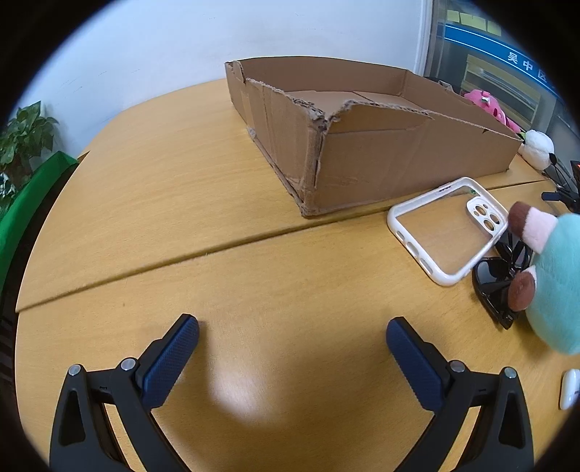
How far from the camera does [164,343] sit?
0.249 feet

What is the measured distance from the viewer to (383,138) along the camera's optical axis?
0.331 ft

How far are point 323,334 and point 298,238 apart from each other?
64 mm

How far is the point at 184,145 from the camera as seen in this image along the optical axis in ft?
0.748

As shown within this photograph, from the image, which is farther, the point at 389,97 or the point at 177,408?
the point at 389,97

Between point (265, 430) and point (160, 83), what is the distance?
0.890m

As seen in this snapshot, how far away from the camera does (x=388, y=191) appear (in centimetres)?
15.2

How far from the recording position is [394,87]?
34.4cm

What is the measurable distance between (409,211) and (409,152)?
0.058 metres

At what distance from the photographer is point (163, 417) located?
0.251 feet

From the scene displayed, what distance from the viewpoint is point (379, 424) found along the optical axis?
0.255 feet

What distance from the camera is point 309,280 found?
12.7cm

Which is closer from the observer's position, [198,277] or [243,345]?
[243,345]

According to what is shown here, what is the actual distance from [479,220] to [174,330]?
0.815 ft

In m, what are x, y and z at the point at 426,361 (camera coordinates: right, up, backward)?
(0.051, -0.042, -0.065)

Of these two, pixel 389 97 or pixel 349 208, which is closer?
pixel 349 208

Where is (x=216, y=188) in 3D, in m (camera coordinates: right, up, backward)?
(-0.063, 0.051, -0.174)

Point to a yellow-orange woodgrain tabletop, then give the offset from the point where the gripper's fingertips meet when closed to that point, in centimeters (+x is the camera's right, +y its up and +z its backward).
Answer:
[181, 189], offset (-9.8, 8.9, -4.5)
